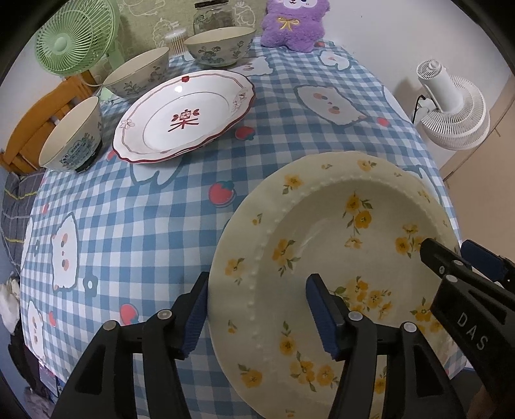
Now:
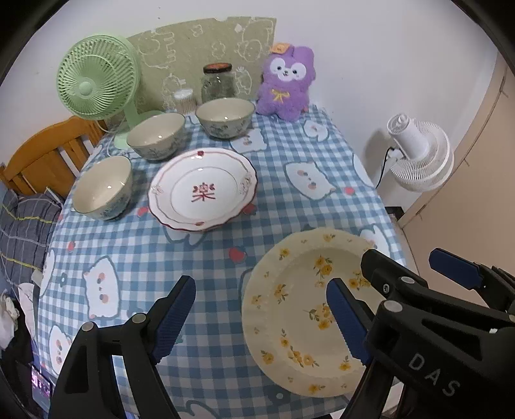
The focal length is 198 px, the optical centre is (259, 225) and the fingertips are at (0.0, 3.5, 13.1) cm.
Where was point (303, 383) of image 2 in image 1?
[310, 417]
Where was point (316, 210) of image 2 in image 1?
[341, 138]
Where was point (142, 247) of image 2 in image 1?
[104, 195]
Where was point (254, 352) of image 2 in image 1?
[227, 366]
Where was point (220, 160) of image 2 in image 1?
[209, 83]
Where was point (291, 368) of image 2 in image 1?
[294, 395]
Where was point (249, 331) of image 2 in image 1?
[218, 326]
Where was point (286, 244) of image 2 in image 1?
[297, 169]
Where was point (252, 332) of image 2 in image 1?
[223, 328]
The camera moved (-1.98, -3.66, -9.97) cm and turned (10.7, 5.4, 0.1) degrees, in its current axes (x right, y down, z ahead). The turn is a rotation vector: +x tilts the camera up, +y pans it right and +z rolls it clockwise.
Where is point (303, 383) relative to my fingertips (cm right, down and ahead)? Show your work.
In image 1: (310, 417)
Lens distortion: too large to triangulate
Depth by eye ≈ 15.2 cm
Right of the camera ≈ 4.4 cm
Down from the camera ≈ 16.2 cm
From the fingertips = (right, down, depth) - fingertips = (4.4, 16.2, 15.2) - (0.0, 3.5, 13.1) = (4.4, 12.7, 2.1) cm
Between the fingers? no
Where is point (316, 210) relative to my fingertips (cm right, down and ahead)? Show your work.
In image 1: (341, 138)
Lens distortion: too large to triangulate
Depth by eye ≈ 31.8 cm
Right of the camera ≈ 9.3 cm
Down from the camera ≈ -2.3 cm
From the fingertips = (right, down, depth) - fingertips = (9.3, -2.3, 31.8) - (0.0, 3.5, 13.1) = (9.3, -5.8, 18.7) cm
Between the fingers? no
